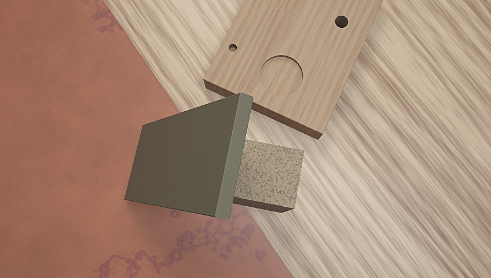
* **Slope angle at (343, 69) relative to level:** 0 degrees
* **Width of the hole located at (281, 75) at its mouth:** 40 millimetres
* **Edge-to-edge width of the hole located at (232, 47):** 8 millimetres
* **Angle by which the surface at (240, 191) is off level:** 0 degrees
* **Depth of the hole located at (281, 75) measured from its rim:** 4 millimetres
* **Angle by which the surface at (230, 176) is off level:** 32 degrees
